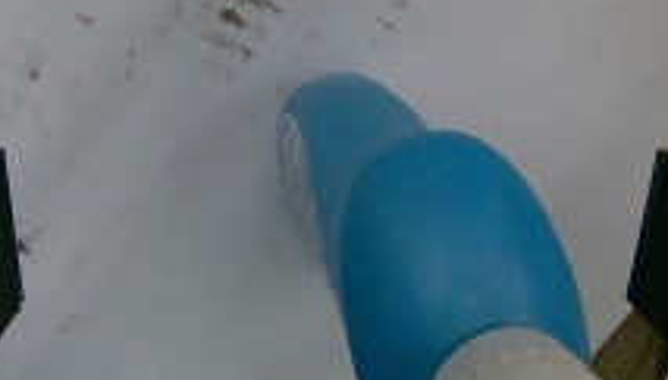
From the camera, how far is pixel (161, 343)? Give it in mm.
It's about 311 millimetres away.
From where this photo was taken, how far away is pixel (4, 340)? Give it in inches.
Depth: 11.7 inches.
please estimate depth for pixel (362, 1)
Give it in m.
The depth is 0.288 metres.
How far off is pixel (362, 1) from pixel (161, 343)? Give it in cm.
The distance is about 17.8 centimetres.
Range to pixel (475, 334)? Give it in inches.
Looks like 5.5 inches.
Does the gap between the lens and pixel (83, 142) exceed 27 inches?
No
